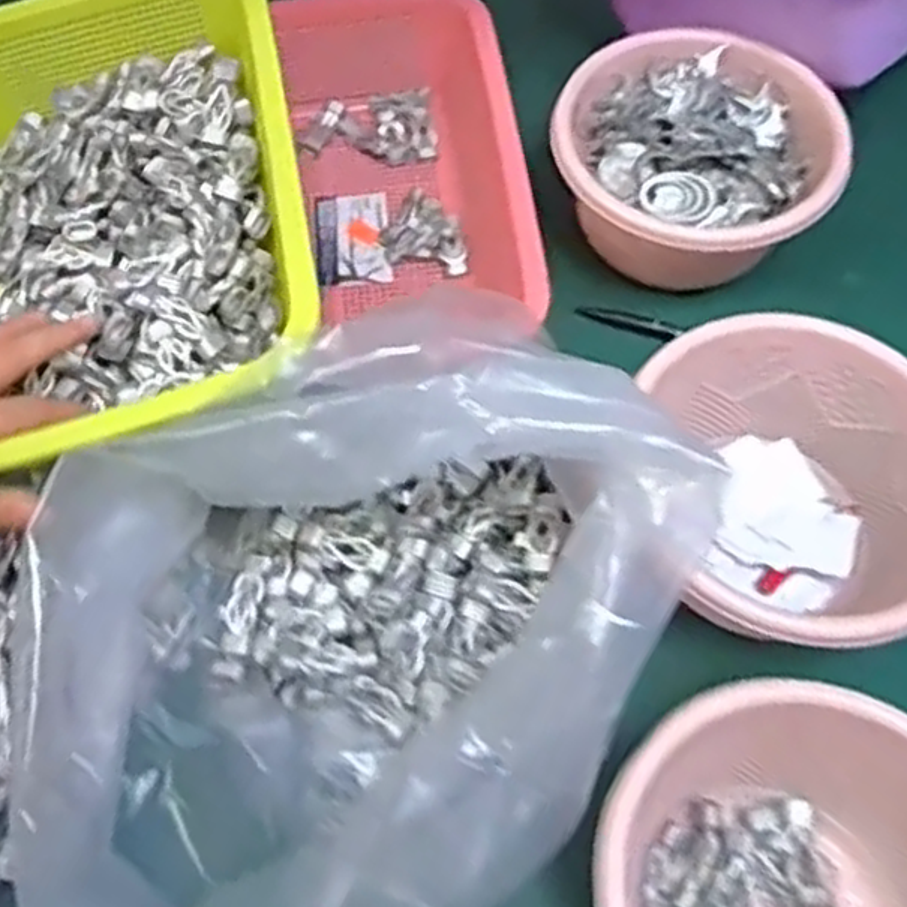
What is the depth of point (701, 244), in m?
0.547
